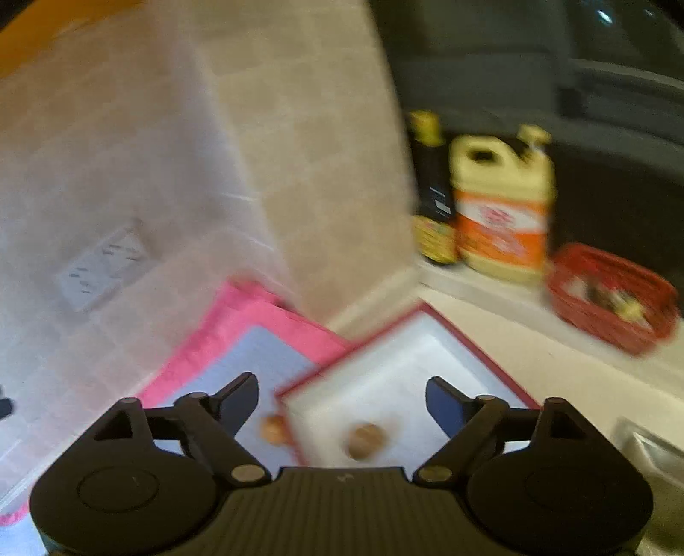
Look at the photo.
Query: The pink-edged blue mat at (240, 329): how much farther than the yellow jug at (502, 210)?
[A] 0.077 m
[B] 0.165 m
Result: [B] 0.165 m
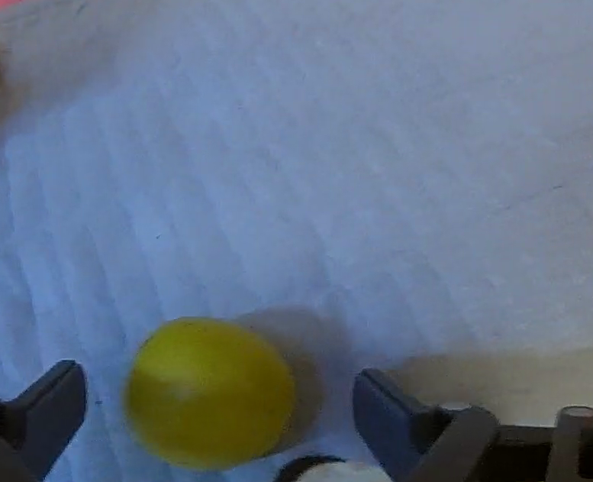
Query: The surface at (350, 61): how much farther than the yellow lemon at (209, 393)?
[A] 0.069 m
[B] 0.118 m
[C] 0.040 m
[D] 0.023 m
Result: [B] 0.118 m
